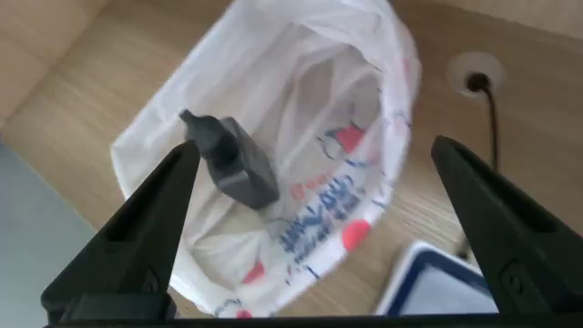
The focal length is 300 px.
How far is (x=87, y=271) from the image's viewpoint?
2.56 inches

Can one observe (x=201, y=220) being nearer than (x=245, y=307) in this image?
No

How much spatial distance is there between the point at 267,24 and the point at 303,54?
2.15 inches

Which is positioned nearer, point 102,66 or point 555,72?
point 555,72

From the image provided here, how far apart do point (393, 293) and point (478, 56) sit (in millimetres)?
274

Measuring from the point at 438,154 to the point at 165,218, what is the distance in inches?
3.95

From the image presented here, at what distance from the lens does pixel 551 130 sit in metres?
0.286

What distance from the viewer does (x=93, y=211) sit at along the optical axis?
38.5 centimetres

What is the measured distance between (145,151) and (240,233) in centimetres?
12.9

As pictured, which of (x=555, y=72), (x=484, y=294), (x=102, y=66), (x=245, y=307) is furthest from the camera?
(x=102, y=66)

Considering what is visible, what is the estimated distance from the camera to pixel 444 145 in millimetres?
110

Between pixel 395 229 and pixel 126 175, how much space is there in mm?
265

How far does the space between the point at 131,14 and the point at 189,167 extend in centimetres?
50.7

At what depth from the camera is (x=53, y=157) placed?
0.435 m

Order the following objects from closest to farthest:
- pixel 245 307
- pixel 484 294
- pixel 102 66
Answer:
1. pixel 484 294
2. pixel 245 307
3. pixel 102 66

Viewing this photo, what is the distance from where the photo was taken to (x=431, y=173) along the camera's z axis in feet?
0.987

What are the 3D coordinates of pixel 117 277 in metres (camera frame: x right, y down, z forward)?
(-0.038, 0.026, 0.064)

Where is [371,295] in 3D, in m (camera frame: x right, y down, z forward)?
(0.075, 0.126, 0.277)

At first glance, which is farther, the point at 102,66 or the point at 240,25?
the point at 102,66

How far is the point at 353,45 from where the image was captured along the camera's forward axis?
323 mm

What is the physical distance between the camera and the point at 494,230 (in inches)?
3.25

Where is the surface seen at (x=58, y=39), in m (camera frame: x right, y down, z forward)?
(-0.386, -0.200, 0.493)

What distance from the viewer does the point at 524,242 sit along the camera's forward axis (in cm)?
7.1
